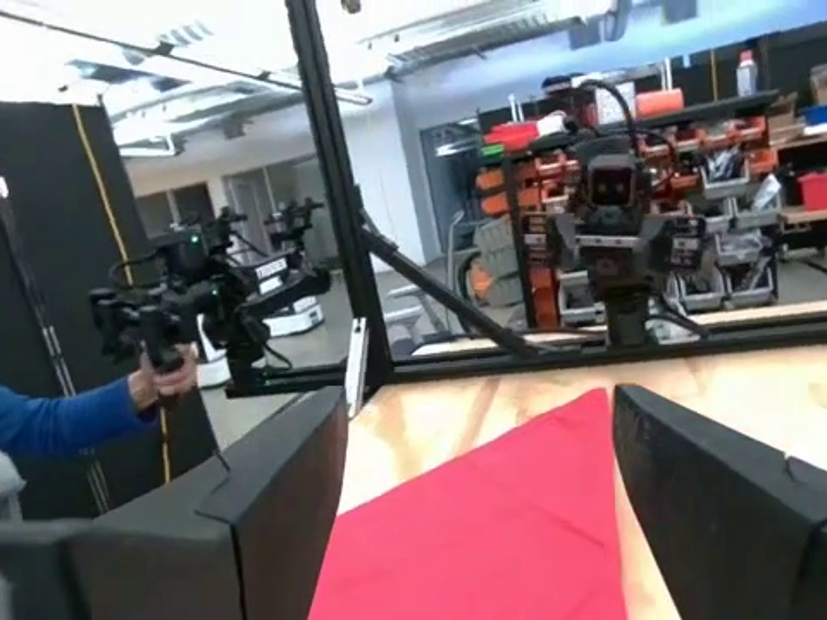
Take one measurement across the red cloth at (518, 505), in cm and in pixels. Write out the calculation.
Real size ~ 21.8 cm
Opposite edges: (362, 505), (614, 505)
Size in pixels = 614 - 362 = 252 px
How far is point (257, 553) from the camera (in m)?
0.065
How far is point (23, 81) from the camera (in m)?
3.838
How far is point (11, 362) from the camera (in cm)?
193.1
